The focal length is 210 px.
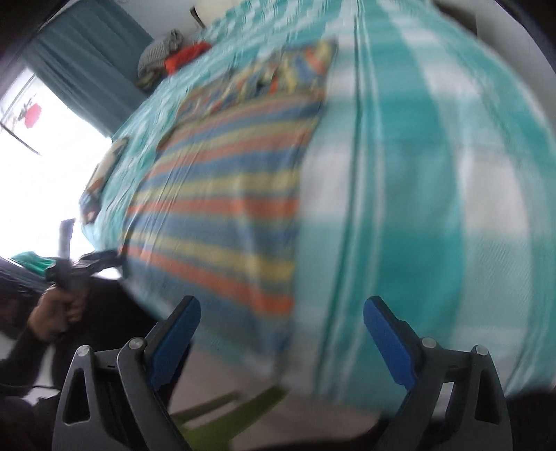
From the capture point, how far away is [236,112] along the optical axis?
282mm

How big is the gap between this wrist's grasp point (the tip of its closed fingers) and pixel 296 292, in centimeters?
2.7

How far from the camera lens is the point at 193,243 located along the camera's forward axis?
215 millimetres

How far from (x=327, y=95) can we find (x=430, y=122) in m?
0.129

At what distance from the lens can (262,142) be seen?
0.222 meters

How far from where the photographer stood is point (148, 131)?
0.497 metres

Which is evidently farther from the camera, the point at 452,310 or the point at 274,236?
the point at 274,236

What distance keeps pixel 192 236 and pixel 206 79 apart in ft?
1.661

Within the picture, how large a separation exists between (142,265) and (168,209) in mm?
91

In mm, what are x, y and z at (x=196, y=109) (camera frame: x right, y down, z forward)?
(-180, -275, 371)

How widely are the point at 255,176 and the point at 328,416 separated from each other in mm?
611

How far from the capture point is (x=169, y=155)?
33.5 cm

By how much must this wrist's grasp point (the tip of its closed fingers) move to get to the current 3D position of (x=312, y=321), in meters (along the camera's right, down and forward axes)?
(0.022, 0.023, 0.013)

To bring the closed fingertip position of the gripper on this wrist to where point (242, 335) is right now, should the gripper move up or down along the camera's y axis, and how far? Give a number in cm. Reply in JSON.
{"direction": "down", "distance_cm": 4.5}

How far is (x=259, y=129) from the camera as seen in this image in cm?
23.5

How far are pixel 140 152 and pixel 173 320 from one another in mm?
572

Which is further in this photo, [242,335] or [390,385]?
[242,335]

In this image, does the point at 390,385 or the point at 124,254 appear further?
the point at 124,254

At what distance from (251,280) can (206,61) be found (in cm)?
98.0

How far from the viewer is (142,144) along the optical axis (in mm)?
474

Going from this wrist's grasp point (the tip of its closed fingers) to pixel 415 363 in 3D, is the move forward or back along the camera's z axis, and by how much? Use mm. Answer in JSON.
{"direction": "back", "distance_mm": 75}

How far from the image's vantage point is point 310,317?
144 millimetres

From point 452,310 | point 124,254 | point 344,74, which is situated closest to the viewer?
point 452,310

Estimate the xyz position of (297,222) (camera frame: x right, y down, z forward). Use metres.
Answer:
(0.013, -0.012, 0.169)

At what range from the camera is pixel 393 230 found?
13.6cm

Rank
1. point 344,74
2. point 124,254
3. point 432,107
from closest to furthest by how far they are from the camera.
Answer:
point 432,107 → point 344,74 → point 124,254

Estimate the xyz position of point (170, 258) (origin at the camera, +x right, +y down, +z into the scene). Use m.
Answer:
(-0.130, 0.024, 0.228)
